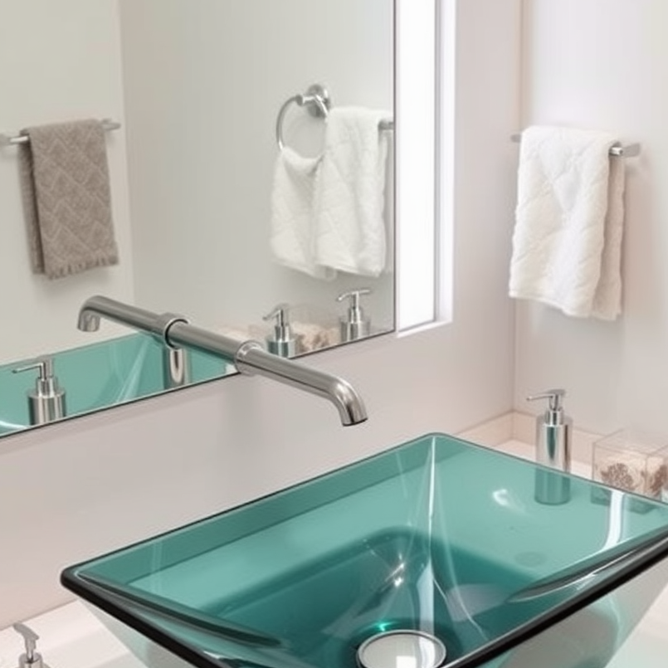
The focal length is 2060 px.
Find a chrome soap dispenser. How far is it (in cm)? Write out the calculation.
Location: (552, 449)
Edges: (552, 390), (553, 504)
Span in the image = sqrt((553 - 552)**2 + (504 - 390)**2) = 114 px
Real span ~ 15.5 cm
Distance = focal length * real span / span in the image = 2060 * 15.5 / 114 = 280.1 cm
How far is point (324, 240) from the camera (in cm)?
279.8
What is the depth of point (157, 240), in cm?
258.0
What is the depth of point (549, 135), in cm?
289.1
